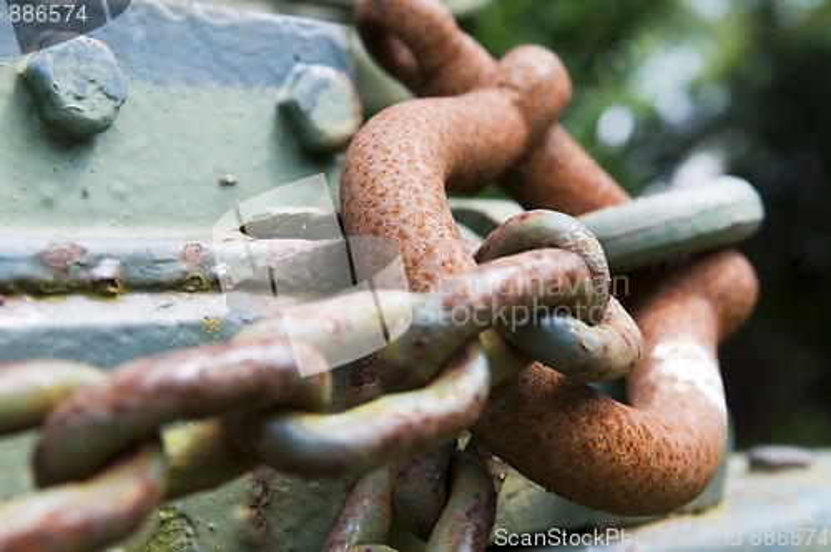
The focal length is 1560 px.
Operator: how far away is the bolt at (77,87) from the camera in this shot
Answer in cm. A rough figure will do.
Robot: ~47 centimeters.
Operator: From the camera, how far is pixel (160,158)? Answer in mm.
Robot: ~490 millimeters.
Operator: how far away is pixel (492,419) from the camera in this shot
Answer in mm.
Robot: ~411 millimeters.
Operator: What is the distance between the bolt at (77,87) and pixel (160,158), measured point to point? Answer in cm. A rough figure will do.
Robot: ~4 centimeters.
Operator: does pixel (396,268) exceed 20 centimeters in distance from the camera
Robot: Yes.
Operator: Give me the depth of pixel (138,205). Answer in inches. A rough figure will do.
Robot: ~19 inches.
